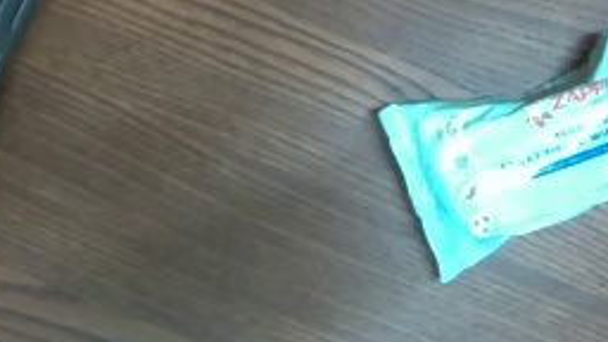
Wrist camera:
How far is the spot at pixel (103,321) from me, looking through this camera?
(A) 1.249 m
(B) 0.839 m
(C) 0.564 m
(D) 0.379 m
D
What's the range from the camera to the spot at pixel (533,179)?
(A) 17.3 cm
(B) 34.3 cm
B
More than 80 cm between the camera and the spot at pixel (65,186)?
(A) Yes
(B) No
B
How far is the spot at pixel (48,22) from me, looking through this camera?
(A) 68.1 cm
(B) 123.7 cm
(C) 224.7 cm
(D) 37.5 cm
D
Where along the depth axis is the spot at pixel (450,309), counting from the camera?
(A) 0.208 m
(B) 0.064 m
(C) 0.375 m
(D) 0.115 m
C
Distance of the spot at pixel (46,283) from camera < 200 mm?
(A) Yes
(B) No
B
